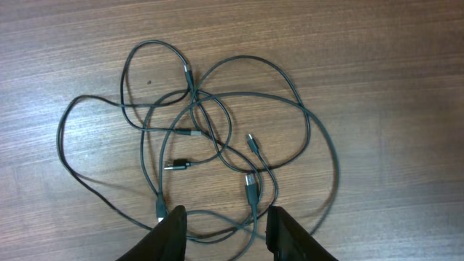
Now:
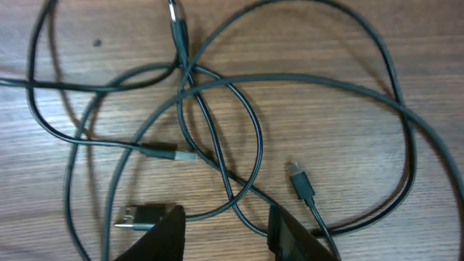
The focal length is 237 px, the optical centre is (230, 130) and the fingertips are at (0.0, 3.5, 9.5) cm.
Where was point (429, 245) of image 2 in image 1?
[321, 172]
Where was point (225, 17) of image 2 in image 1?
[211, 66]
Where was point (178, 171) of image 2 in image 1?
[192, 142]
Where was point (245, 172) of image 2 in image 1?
[224, 140]
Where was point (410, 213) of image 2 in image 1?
[309, 157]
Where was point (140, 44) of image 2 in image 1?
[170, 82]
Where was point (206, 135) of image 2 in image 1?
[204, 123]
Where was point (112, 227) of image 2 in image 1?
[163, 170]
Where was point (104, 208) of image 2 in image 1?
[158, 162]
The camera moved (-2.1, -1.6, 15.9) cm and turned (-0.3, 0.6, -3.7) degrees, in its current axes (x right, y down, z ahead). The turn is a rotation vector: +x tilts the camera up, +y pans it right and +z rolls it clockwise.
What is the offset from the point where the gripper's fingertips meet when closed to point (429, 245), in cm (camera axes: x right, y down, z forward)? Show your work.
Same point in image 1: (321, 172)
Lens distortion: small
With the camera's turn undone = (321, 172) rotated by (0.3, -0.6, 3.7) degrees = (315, 176)
Disparity in x = 315 - 429 = -114 px
Pixels from centre = 315 - 230 = 85 px
Depth = (focal length * move right - pixels from centre * move ahead) / disparity = (237 * (-2.1) - 85 * 15.9) / (-114) = (-497.7 - 1351.5) / (-114) = -1849.2 / (-114) = 16.2 cm
Right of the camera = (x - centre x) * depth / focal length = (429 - 230) * 16.2 / 237 = 13.6 cm
Down from the camera = (y - centre y) * depth / focal length = (245 - 130) * 16.2 / 237 = 7.9 cm
From the fingertips = (right, down, depth) - fingertips = (13.6, 7.9, 16.2) - (0.0, 3.5, 9.5) = (13.6, 4.4, 6.7) cm
If I closed now, would that point be between the fingertips? no
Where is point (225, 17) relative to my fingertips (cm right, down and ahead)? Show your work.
Same point in image 1: (211, 66)
Lens distortion: small
With the camera's turn undone = (211, 66) rotated by (0.3, -0.6, 3.7) degrees = (213, 63)
Disparity in y = 63 - 17 = 46 px
Pixels from centre = 63 - 130 = -67 px
Depth = (focal length * move down - pixels from centre * move ahead) / disparity = (237 * (-1.6) - (-67) * 15.9) / 46 = (-379.2 - (-1065.3)) / 46 = 686.1 / 46 = 14.9 cm
Right of the camera = (x - centre x) * depth / focal length = (225 - 230) * 14.9 / 237 = -0.3 cm
Down from the camera = (y - centre y) * depth / focal length = (17 - 130) * 14.9 / 237 = -7.1 cm
From the fingertips = (right, down, depth) - fingertips = (-0.3, -7.1, 14.9) - (0.0, 3.5, 9.5) = (-0.3, -10.6, 5.4) cm
If I closed now, would that point be between the fingertips? no
